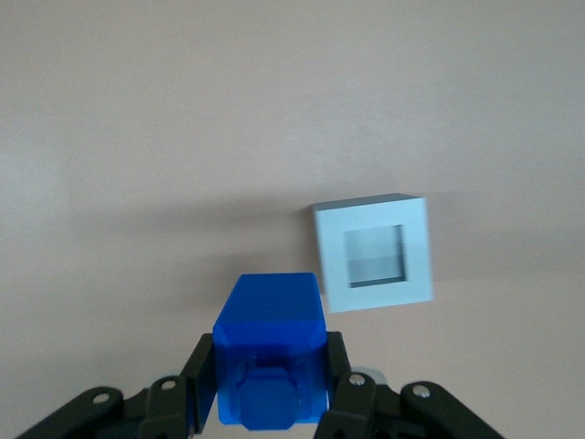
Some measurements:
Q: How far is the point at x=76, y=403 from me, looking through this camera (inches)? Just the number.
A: 3.8
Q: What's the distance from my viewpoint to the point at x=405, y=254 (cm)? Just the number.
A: 30.2
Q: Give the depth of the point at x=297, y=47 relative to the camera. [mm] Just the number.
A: 355
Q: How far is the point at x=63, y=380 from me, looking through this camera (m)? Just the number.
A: 0.397
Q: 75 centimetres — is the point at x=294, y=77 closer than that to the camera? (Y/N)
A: Y
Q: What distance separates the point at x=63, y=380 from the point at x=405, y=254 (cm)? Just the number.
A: 40.1
